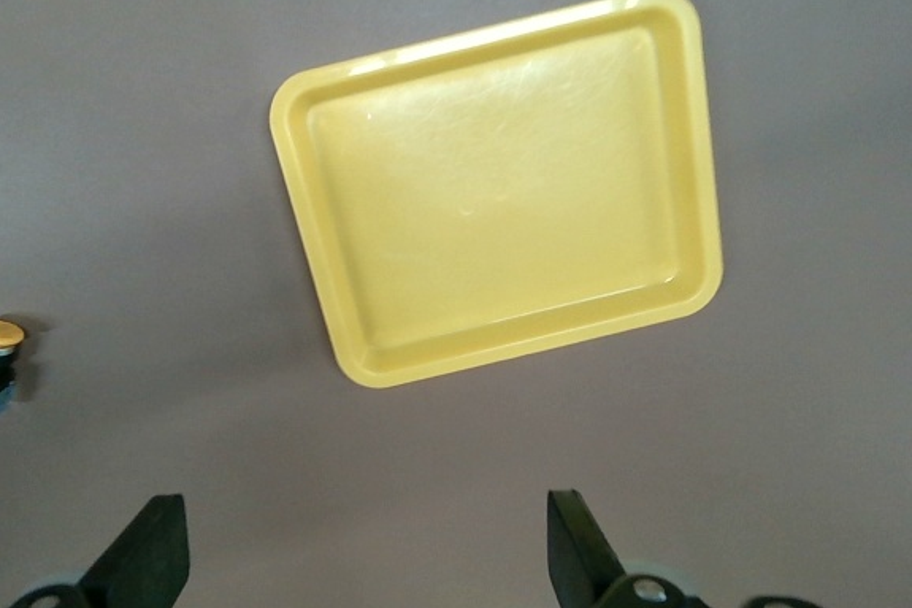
<question>Guess how far the yellow tray is from the lens.
A) 96.3cm
B) 343.0cm
C) 181.8cm
D) 51.0cm</question>
<answer>D)</answer>
<question>What's the yellow tray's width?
A) 155.9cm
B) 33.3cm
C) 337.5cm
D) 72.0cm</question>
<answer>B)</answer>
